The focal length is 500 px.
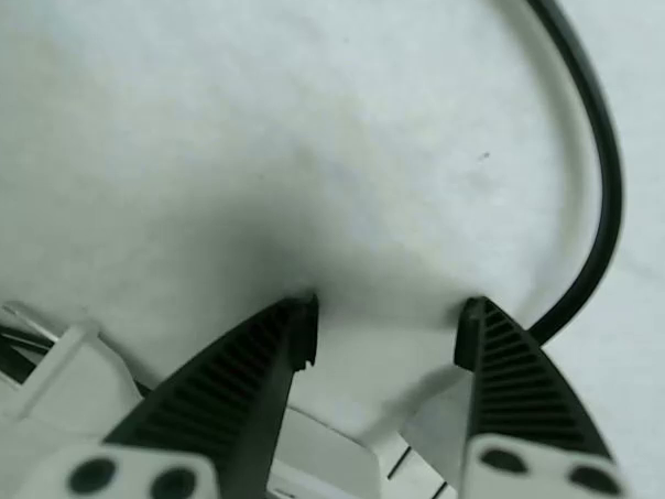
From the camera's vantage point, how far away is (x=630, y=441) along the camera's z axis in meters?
0.170

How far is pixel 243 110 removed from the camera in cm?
9.3

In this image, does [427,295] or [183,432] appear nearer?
[183,432]

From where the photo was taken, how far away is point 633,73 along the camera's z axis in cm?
8.7

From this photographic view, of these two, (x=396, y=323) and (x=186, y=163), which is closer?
(x=186, y=163)

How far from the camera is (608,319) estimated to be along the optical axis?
0.130 m

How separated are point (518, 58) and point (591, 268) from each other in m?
0.056

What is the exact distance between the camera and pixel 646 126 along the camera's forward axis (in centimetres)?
9.4

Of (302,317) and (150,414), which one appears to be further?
(302,317)

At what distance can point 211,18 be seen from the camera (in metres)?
0.083

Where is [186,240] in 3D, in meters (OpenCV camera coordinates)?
(-0.034, -0.002, 0.116)

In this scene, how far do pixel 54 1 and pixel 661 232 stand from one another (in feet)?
0.416

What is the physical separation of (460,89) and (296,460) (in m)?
0.128

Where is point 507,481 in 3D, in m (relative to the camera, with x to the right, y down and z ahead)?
(0.027, 0.035, 0.078)

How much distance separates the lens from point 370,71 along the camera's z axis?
8.8 centimetres

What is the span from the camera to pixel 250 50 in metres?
0.086

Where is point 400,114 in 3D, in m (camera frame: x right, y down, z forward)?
(0.013, -0.025, 0.093)

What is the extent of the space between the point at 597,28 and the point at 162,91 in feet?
0.249

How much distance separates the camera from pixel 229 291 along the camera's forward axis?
0.422 feet

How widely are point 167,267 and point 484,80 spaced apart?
0.083 meters

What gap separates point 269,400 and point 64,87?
0.232 ft
